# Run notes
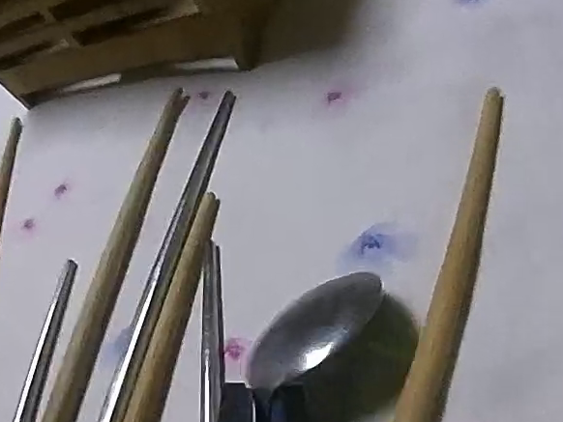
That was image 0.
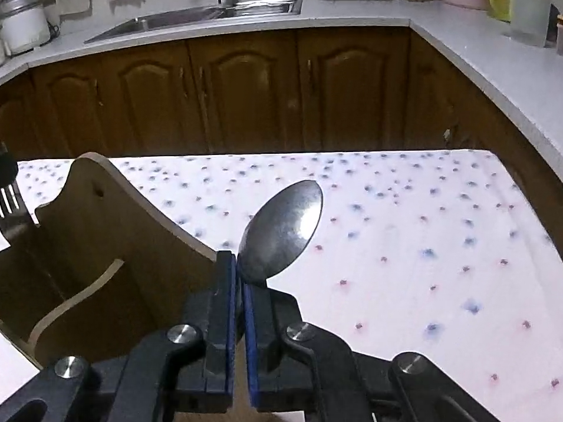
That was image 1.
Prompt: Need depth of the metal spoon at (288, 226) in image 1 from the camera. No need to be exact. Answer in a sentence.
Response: It's 11cm away.

